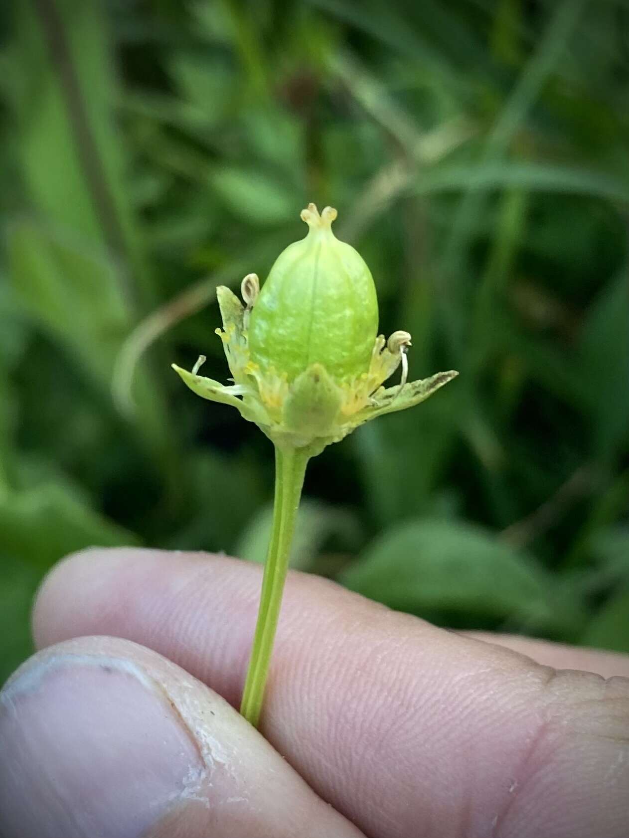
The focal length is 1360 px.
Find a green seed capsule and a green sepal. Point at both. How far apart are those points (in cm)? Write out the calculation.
Green seed capsule: pixel (310, 347), depth ≈ 10.2 cm
Green sepal: pixel (404, 395), depth ≈ 10.6 cm
Offset in the image plane ≈ 0.8 cm
Depth offset = 10.6 − 10.2 = 0.4 cm
Distance = √(offset in the image plane² + depth offset²) = √(0.8² + 0.4²) = 0.9 cm
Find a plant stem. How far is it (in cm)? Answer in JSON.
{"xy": [275, 574], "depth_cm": 11.2}
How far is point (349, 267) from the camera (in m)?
0.102
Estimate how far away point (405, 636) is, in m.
0.136
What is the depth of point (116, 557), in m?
0.148
